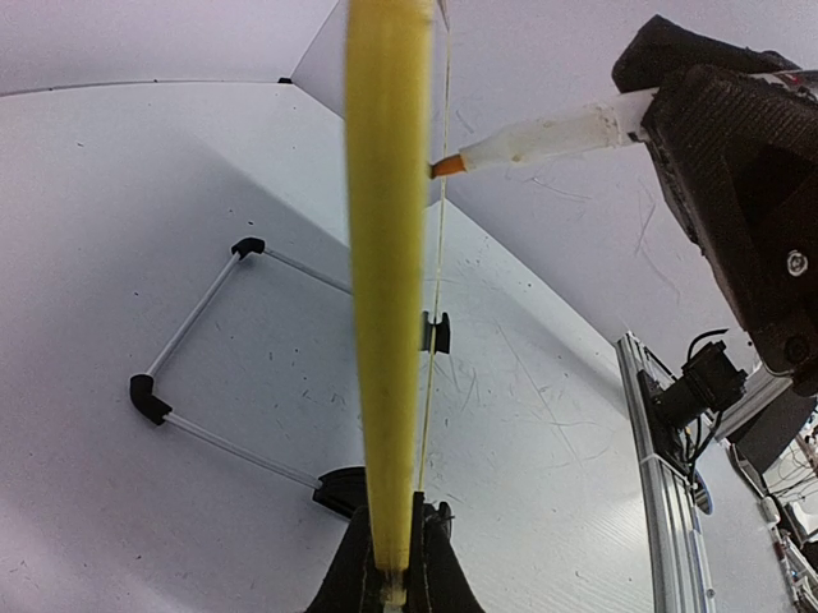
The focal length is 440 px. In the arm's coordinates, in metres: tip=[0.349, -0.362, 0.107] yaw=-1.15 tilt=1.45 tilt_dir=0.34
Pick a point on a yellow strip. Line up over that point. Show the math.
Yellow strip: at (390, 31)
Where the gripper would land: (260, 603)
Gap right in the image: about -0.053 m, ignoring height (the point only appears right of the landing spot because of the viewpoint)
Gap up in the image: about -0.013 m, ignoring height (the point only appears above the landing spot because of the viewpoint)
Image right, in the arm's axes = (cos(yaw), sin(yaw)) = (cos(-1.15), sin(-1.15)) = (0.408, -0.913)
Image up, in the arm's axes = (-sin(yaw), cos(yaw)) = (0.913, 0.408)
Move = gap right * image right + gap up * image up = -0.053 * (0.408, -0.913) + (-0.013) * (0.913, 0.408) = (-0.033, 0.043) m
Target = tip + move = (0.349, -0.362) + (-0.033, 0.043) = (0.316, -0.319) m
Distance to move = sqrt((-0.033)^2 + 0.043^2) = 0.054 m
Already lined up (within 0.02 m)? 0.054 >= 0.02, so no
